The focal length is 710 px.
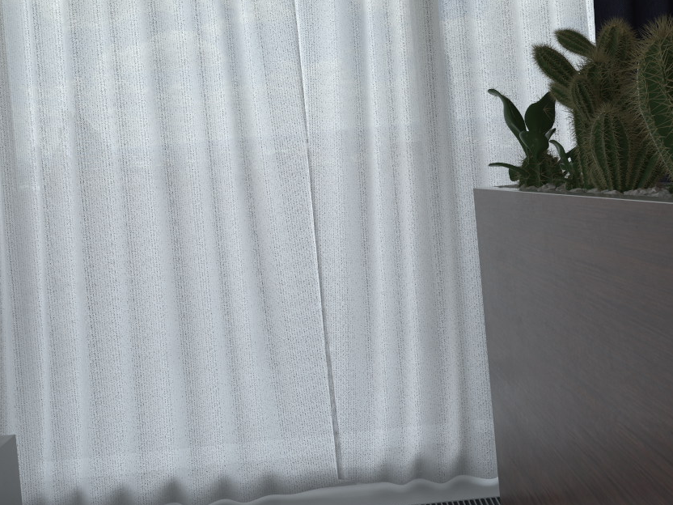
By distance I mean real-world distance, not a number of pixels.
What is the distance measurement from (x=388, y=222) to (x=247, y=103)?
0.58m

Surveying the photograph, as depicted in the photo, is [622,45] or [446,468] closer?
[622,45]

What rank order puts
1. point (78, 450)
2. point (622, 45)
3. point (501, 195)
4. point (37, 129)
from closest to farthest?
point (622, 45) < point (501, 195) < point (37, 129) < point (78, 450)

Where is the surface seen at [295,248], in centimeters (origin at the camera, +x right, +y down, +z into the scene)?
(-13, -2, 228)

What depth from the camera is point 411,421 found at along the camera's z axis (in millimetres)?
2361

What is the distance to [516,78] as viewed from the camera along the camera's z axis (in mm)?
2193

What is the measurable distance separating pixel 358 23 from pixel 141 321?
3.80 feet

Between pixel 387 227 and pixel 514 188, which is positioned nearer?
pixel 514 188

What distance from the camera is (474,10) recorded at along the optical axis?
2.25 meters

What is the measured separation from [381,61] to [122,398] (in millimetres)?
1359

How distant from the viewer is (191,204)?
228 cm

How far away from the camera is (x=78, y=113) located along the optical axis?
2180mm

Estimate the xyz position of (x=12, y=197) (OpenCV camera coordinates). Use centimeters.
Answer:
(-100, -17, 220)

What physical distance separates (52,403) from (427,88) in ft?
5.04

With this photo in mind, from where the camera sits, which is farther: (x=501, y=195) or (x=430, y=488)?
(x=430, y=488)

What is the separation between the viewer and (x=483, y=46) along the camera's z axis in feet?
7.43

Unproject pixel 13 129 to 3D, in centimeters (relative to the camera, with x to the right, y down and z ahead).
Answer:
(-100, -38, 219)

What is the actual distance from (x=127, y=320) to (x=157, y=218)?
0.34 meters

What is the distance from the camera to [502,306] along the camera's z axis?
1.39 meters

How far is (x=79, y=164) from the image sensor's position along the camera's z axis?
2.20 meters

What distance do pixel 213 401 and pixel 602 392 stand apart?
5.38 ft

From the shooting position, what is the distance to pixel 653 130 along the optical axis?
2.40 ft

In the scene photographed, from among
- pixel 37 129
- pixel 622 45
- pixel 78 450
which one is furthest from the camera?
pixel 78 450
